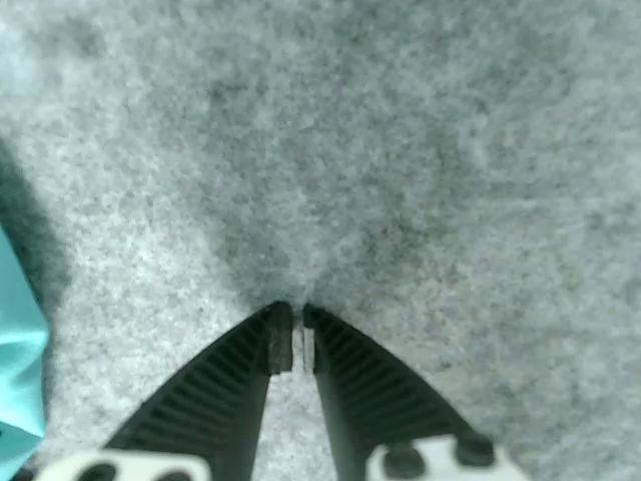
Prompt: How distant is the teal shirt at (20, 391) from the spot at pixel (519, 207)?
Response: approx. 15.2 cm

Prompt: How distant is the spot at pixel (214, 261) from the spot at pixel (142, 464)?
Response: approx. 7.2 cm

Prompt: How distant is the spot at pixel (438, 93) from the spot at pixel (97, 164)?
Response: approx. 9.5 cm

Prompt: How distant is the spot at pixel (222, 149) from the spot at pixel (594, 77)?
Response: approx. 10.0 cm

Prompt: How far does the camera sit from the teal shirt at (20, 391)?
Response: approx. 13.1 cm

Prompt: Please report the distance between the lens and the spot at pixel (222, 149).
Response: approx. 12.6 cm

